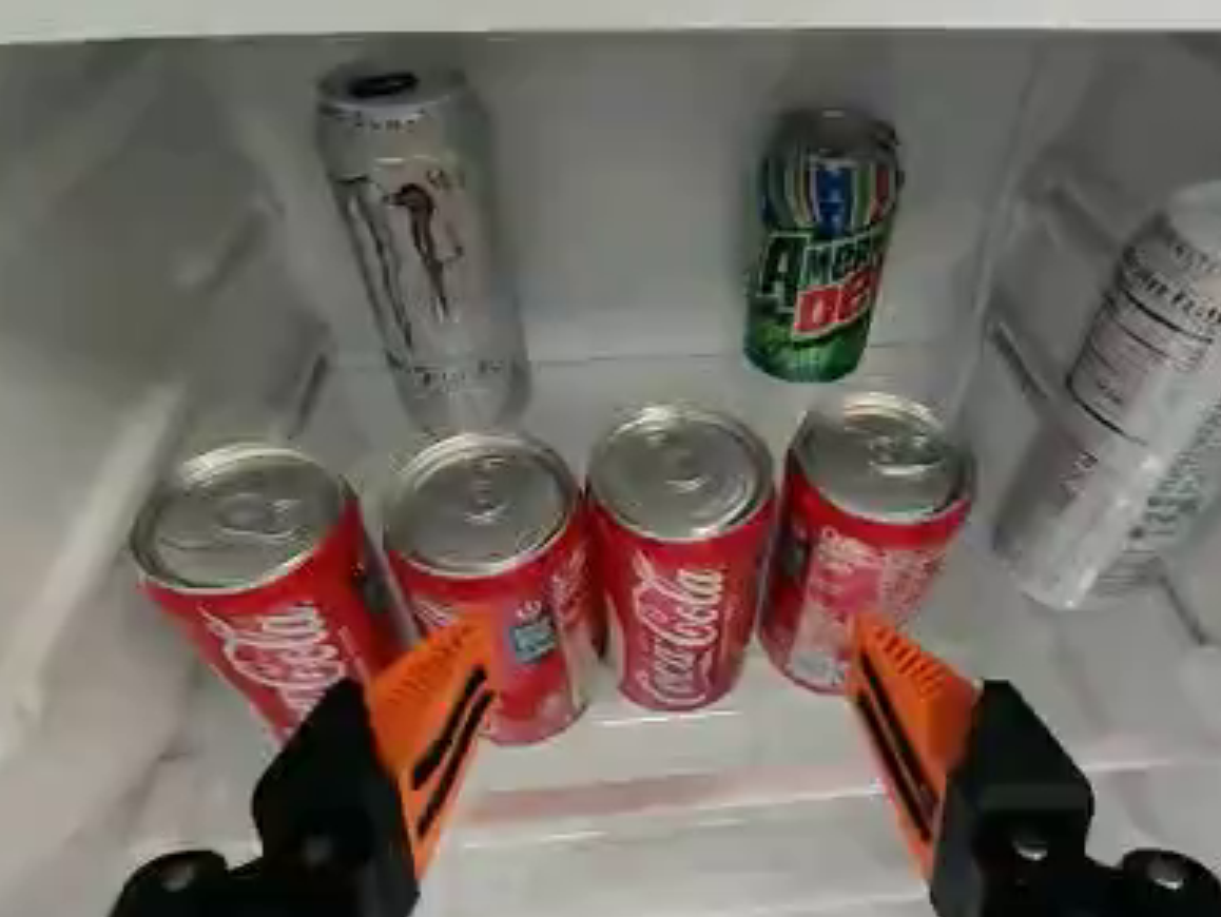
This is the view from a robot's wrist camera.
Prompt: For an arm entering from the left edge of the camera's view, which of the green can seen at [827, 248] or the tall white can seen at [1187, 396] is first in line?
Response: the green can

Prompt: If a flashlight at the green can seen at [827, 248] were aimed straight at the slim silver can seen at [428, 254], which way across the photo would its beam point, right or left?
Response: left

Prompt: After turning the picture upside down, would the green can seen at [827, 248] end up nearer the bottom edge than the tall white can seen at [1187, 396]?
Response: yes

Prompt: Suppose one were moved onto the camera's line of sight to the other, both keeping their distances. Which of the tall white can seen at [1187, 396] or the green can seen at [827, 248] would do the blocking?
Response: the tall white can

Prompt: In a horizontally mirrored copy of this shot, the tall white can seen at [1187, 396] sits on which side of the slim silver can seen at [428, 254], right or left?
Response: left

